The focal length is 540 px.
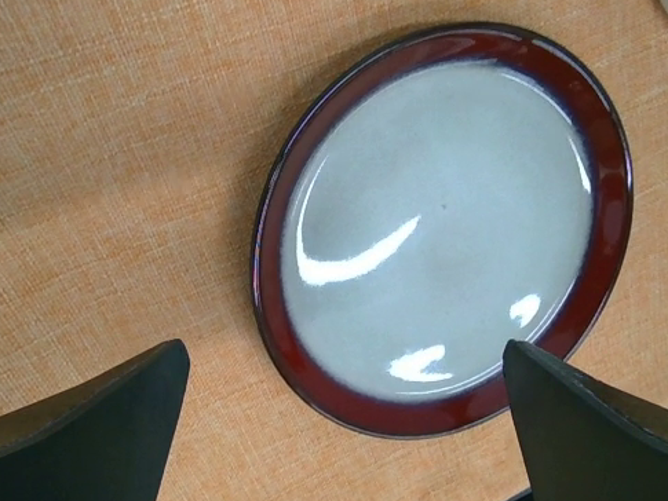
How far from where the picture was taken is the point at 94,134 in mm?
205

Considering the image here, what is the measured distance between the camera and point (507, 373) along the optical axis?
14.5cm

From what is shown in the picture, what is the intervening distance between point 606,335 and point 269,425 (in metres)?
0.214

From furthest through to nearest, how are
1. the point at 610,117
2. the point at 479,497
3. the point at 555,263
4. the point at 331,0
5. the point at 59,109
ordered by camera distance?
the point at 479,497 → the point at 555,263 → the point at 610,117 → the point at 331,0 → the point at 59,109

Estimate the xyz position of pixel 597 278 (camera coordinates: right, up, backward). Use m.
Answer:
(0.144, -0.016, -0.290)

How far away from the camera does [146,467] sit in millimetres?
118

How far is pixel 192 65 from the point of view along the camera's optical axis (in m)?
0.211

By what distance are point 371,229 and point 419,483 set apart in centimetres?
16.3

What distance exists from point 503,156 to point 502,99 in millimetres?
26

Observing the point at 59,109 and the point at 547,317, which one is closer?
the point at 59,109

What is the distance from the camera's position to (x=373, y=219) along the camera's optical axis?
24.7 centimetres

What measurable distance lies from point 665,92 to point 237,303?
0.250 m

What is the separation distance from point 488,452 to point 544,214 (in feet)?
0.484

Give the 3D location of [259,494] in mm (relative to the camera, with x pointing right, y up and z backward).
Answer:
(-39, -129, -278)

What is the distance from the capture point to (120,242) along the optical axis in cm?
22.2

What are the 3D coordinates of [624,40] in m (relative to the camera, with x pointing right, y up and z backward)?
(0.145, 0.104, -0.271)

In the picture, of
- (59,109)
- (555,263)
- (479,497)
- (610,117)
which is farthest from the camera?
(479,497)

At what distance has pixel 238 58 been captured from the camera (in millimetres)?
216

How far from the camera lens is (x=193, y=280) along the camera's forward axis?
0.236m

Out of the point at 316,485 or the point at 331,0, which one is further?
the point at 316,485

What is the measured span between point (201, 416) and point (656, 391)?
0.296 metres

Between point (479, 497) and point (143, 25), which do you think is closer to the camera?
point (143, 25)

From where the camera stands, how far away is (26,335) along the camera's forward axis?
0.216m
